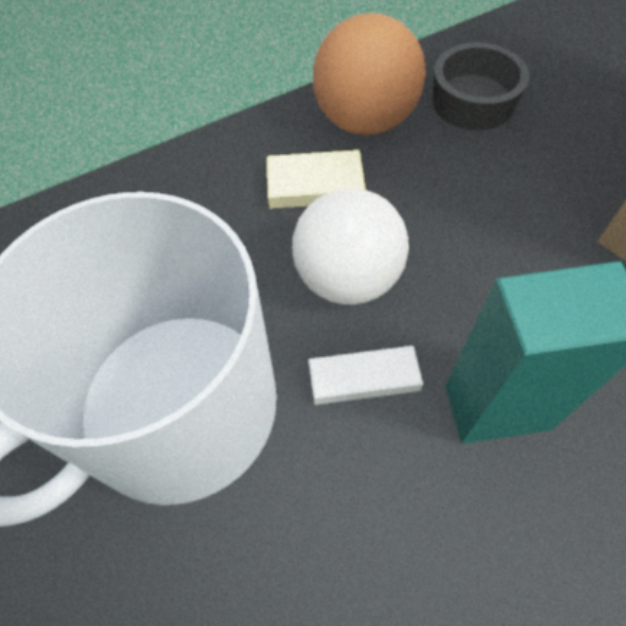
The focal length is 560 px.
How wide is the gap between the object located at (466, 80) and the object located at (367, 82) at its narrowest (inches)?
0.5
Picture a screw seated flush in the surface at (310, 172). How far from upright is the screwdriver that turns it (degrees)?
0
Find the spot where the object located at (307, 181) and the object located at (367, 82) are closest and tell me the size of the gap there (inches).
0.4
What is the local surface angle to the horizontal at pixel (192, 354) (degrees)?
0
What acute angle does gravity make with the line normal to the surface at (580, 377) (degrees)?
90
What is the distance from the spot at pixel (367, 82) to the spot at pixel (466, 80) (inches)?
4.1
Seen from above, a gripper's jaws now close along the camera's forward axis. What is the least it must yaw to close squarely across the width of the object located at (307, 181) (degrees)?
4
